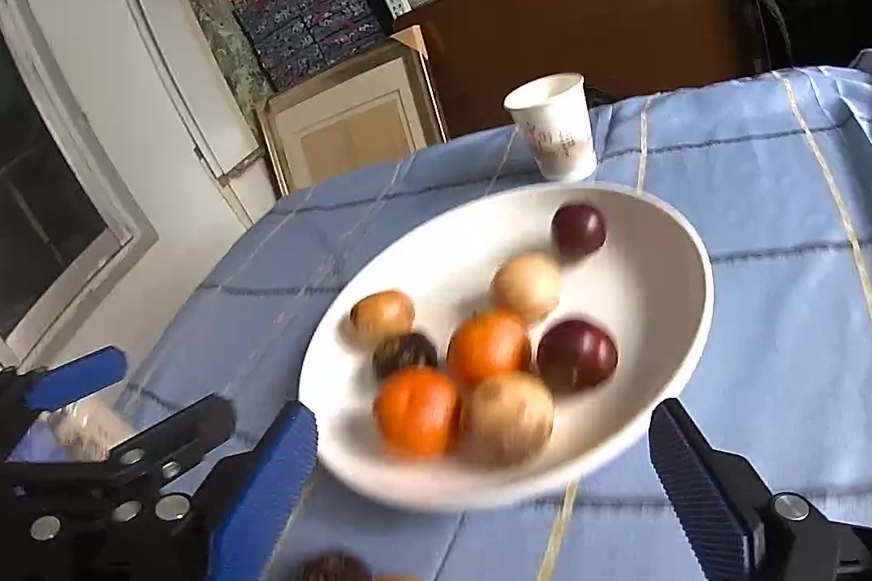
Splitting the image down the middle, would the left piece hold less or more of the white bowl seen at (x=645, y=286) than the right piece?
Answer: less
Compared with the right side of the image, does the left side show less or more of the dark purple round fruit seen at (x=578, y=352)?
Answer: less
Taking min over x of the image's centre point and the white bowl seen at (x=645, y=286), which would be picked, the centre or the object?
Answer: the centre
